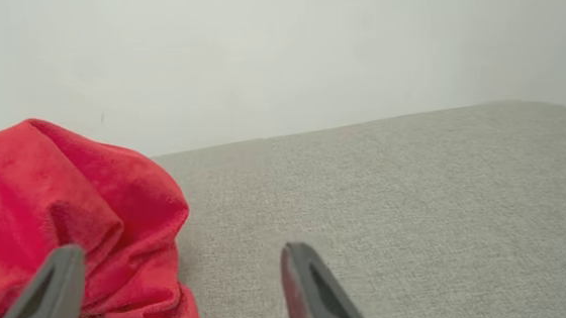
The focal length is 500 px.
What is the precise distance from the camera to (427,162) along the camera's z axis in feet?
1.38

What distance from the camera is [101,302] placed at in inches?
9.51

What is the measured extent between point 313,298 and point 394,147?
0.38m

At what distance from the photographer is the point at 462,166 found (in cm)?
41.2

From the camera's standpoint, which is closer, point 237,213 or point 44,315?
point 44,315

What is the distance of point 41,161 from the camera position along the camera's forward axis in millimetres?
209

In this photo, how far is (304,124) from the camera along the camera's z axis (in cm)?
70.1

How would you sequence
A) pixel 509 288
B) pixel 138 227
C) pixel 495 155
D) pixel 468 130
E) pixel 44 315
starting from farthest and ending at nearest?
pixel 468 130 > pixel 495 155 > pixel 509 288 > pixel 138 227 > pixel 44 315

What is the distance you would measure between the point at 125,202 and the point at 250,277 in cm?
9.5

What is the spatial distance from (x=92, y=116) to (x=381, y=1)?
0.40 metres

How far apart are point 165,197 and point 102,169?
1.49 inches

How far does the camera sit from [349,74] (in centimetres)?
68.4

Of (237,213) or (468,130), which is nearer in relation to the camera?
(237,213)

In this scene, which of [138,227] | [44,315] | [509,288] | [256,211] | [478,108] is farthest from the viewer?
[478,108]

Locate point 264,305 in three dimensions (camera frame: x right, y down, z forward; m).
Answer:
(-0.011, 0.083, 0.276)

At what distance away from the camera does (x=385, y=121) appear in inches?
20.63

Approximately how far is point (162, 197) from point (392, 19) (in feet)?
1.62

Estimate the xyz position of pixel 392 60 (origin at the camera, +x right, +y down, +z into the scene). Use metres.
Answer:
(0.138, -0.127, 0.687)

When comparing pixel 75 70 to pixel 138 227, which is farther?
pixel 75 70

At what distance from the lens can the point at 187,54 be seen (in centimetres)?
63.6

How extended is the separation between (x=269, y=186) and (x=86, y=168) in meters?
0.19

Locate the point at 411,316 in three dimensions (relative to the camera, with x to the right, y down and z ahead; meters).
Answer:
(0.067, 0.083, 0.268)

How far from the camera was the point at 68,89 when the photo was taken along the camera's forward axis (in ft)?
2.05
